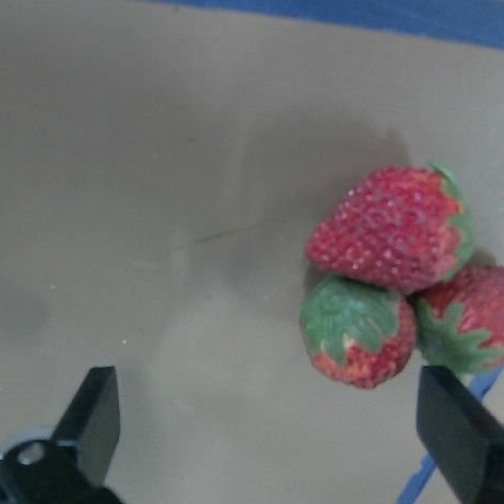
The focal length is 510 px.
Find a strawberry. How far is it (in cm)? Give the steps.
Location: (397, 234)
Opposite edges: (312, 260), (466, 206)
Size in the image = √((466 - 312)² + (260 - 206)²) = 163 px
Actual size ≈ 3.9 cm
Depth = focal length · actual size / size in the image = 510 · 3.9 / 163 = 12.2 cm
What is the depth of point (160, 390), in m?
0.172
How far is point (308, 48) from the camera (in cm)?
11.2
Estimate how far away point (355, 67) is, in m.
0.116
